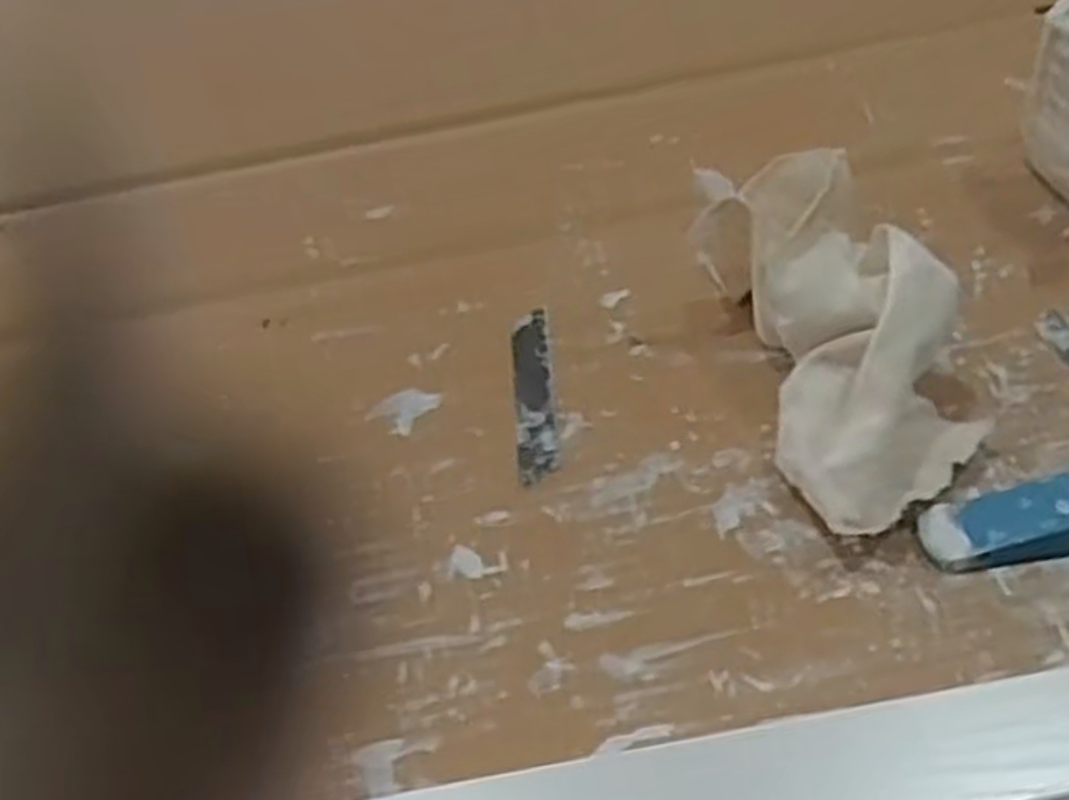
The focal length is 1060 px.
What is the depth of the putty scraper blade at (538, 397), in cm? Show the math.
Edges: (532, 310), (539, 478)
Physical size ≈ 7.3 cm
Size in pixels = √((539 - 532)² + (478 - 310)²) = 168 px
Distance = focal length × physical size / size in pixels = 1060 × 7.3 / 168 = 46.1 cm
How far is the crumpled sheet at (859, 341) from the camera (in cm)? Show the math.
Edges: (783, 154), (916, 502)
Physical size ≈ 15.0 cm
Size in pixels = √((916 - 783)² + (502 - 154)²) = 373 px
Distance = focal length × physical size / size in pixels = 1060 × 15.0 / 373 = 42.6 cm
